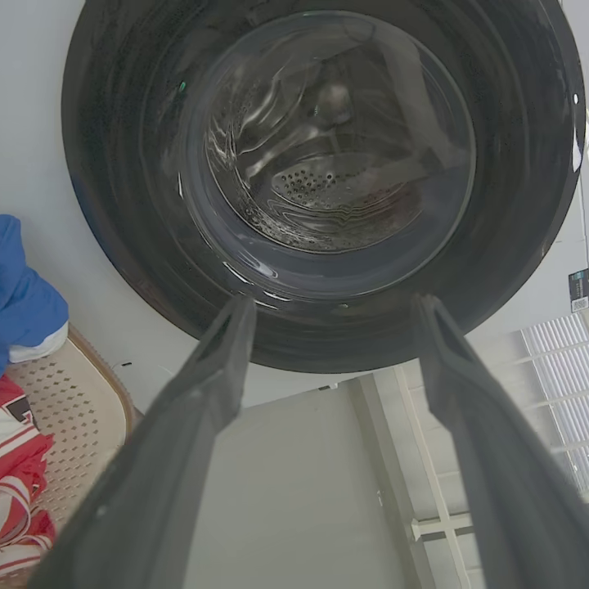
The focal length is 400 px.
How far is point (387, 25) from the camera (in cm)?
35.8
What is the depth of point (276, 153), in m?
0.468
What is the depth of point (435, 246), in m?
0.469
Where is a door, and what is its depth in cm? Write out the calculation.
Position in the image: (119, 204)
Edge pixels: (74, 186), (574, 186)
Apparent size = 574 − 74 = 500 px
True size ≈ 49.7 cm
Distance = focal length × true size ÷ apparent size = 400 × 49.7 ÷ 500 = 39.8 cm
